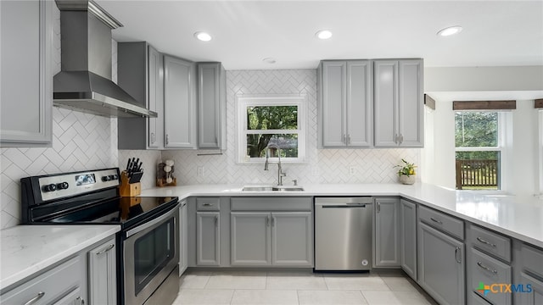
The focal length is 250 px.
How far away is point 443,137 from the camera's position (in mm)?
3543

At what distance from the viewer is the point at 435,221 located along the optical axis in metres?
2.08

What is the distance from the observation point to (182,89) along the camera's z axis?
2.90 metres

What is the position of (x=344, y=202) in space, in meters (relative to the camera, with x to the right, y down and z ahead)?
(0.76, 0.53, 2.66)

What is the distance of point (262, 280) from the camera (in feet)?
8.60

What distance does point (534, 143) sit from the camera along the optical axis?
11.5 ft

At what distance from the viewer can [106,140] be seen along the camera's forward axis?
2.38m

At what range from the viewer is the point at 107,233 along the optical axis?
1.39 meters

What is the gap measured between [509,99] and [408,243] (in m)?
2.71

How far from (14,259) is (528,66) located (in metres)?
4.94

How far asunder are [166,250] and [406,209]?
228 centimetres

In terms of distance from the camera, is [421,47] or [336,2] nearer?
[336,2]

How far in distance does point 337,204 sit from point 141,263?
72.5 inches

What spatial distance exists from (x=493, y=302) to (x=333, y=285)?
1.32m

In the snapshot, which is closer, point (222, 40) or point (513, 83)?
point (222, 40)

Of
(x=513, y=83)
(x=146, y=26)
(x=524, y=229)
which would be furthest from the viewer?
(x=513, y=83)

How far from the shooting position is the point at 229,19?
207 centimetres

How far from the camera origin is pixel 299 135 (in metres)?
3.41

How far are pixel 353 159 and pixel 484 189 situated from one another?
206 cm

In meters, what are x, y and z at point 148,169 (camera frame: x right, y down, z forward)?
(-1.47, 0.21, 3.02)

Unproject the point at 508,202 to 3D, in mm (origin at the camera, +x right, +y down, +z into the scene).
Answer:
(1842, 392, 1974)

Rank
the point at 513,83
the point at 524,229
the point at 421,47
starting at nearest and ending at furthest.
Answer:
the point at 524,229 → the point at 421,47 → the point at 513,83

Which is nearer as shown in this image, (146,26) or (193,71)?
(146,26)
